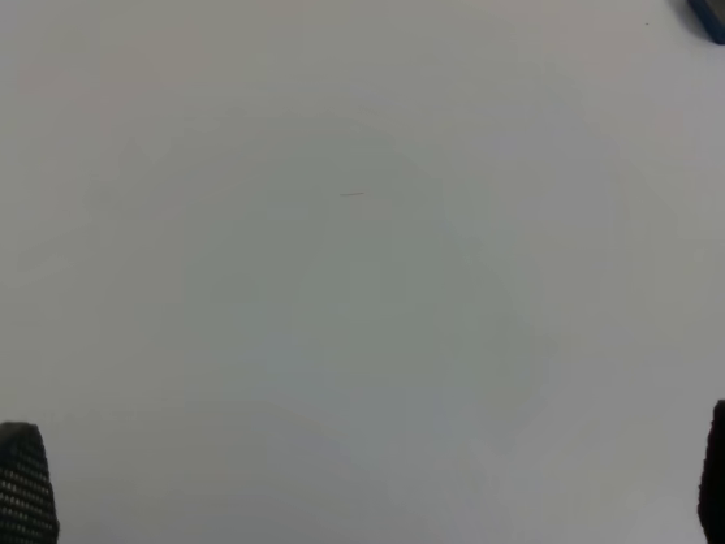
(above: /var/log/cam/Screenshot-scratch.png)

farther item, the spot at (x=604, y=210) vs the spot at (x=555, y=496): spot at (x=604, y=210)
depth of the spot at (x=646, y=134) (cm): 49
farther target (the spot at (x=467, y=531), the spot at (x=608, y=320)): spot at (x=608, y=320)
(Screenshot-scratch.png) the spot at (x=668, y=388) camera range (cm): 39
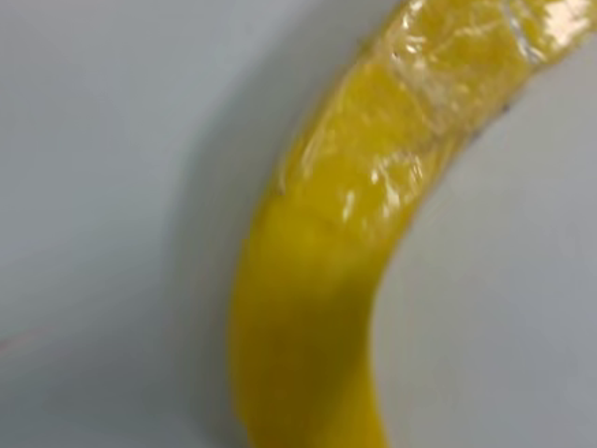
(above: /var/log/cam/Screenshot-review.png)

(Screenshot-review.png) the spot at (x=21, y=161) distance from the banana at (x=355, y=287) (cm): 8
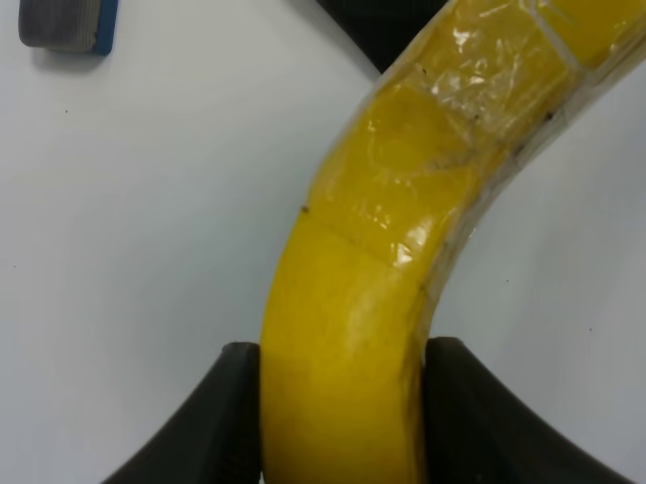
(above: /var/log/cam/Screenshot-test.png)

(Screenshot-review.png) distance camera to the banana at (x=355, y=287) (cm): 18
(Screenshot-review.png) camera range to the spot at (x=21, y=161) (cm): 19
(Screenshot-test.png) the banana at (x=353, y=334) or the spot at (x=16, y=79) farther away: spot at (x=16, y=79)
